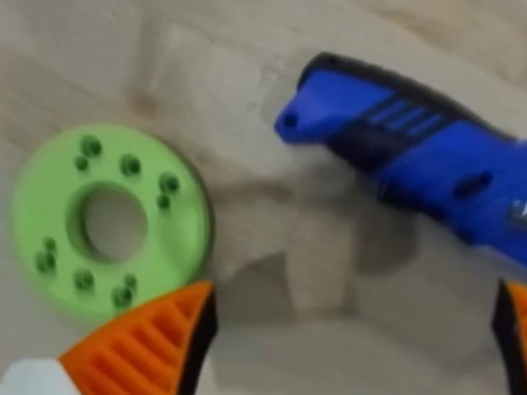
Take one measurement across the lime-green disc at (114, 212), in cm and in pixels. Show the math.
Physical size ≈ 8.8 cm
Opposite edges: (20, 256), (196, 175)
Size in pixels = √((196 − 20)² + (256 − 175)²) = 194 px
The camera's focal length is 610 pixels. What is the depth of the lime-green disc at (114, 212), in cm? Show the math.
Depth = focal length × physical size ÷ size in pixels = 610 × 8.8 ÷ 194 = 27.7 cm
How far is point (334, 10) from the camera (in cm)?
28.3
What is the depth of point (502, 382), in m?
0.306
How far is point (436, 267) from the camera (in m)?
0.299
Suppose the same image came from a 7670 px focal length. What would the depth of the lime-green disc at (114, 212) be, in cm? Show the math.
Depth = focal length × physical size ÷ size in pixels = 7670 × 8.8 ÷ 194 = 347.9 cm
